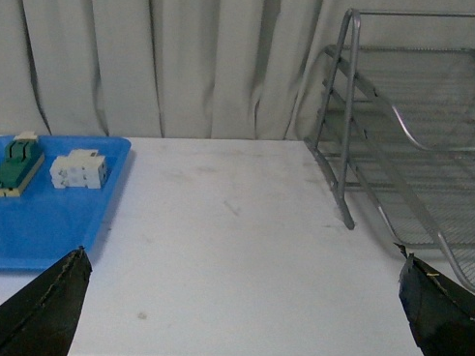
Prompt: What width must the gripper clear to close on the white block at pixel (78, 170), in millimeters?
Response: 82mm.

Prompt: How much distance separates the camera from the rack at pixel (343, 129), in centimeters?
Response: 53.8cm.

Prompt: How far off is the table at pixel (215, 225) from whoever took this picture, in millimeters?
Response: 531mm.

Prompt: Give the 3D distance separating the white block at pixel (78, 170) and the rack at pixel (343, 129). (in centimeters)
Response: 39.0cm.

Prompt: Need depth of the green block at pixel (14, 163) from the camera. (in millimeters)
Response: 598mm.

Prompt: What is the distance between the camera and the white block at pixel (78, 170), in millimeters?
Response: 581mm.

